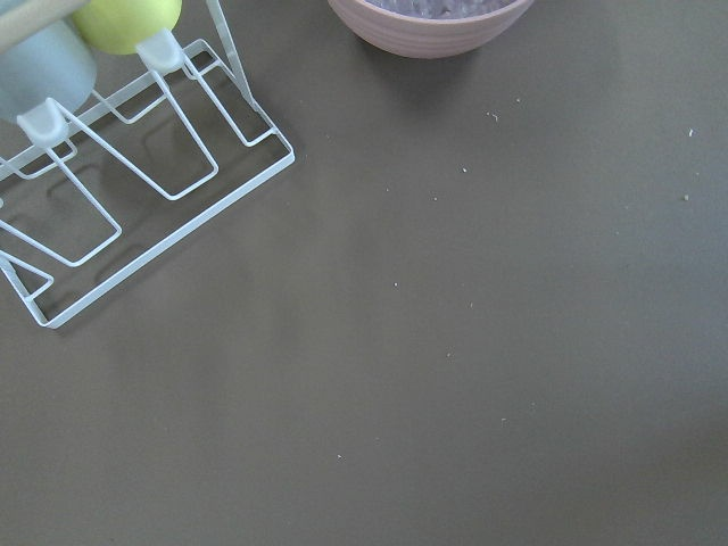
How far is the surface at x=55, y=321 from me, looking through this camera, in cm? 39.1 cm
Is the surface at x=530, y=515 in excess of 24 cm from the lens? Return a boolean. true
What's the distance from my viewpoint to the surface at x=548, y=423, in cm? 38.7 cm
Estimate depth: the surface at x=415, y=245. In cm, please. 41.6 cm
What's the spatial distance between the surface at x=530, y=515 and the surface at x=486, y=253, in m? 0.193 m
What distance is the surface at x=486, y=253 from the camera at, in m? 0.416 m
